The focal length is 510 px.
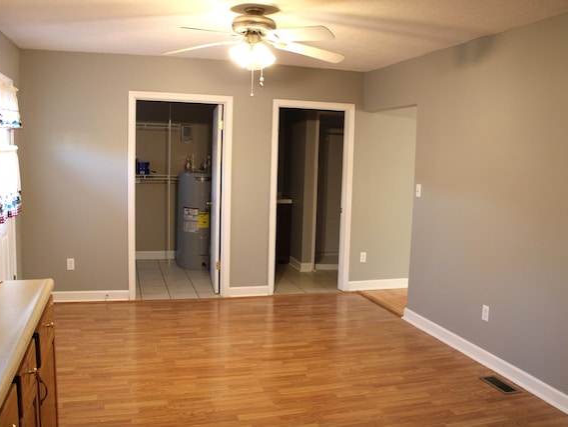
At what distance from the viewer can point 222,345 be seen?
3933mm

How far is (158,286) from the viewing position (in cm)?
557

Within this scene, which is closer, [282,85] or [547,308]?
[547,308]

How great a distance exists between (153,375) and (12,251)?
1.96 metres

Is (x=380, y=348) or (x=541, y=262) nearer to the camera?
(x=541, y=262)

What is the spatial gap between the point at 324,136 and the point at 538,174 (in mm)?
3822

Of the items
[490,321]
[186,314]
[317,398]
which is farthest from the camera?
[186,314]

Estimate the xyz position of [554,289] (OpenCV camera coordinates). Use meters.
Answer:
(1.67, 0.47, 3.19)

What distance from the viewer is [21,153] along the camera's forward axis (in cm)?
466

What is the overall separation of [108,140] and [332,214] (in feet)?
11.0

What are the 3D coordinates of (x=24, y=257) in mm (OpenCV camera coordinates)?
(-2458, 416, 4770)

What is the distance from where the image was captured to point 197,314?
184 inches

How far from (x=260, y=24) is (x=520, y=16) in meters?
1.63

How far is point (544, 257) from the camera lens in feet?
10.7

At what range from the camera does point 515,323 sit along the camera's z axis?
3.49 metres

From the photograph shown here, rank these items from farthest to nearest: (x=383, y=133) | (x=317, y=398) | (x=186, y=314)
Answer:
(x=383, y=133), (x=186, y=314), (x=317, y=398)

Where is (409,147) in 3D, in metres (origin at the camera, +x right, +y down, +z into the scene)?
(1.40, -0.74, 5.72)

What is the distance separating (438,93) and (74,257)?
3.67 meters

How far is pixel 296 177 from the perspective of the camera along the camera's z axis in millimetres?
6795

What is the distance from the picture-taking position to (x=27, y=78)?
461 cm

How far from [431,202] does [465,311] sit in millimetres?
951

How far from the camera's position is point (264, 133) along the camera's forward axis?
5.21 meters
